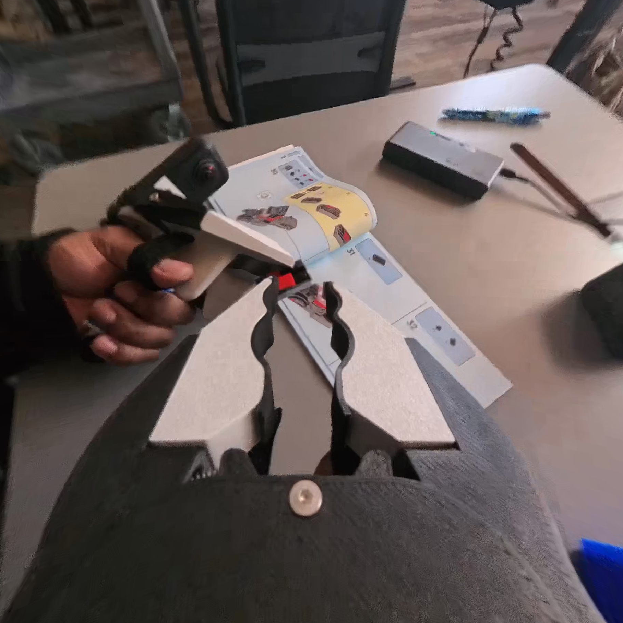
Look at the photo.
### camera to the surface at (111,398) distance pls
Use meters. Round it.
Around 0.23m

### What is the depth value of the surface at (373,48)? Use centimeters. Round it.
Around 76cm

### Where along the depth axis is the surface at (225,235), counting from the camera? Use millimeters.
Around 168mm

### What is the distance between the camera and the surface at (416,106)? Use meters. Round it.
Around 0.40m

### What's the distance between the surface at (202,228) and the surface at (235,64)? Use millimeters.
Around 807mm

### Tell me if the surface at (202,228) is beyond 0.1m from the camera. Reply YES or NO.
YES

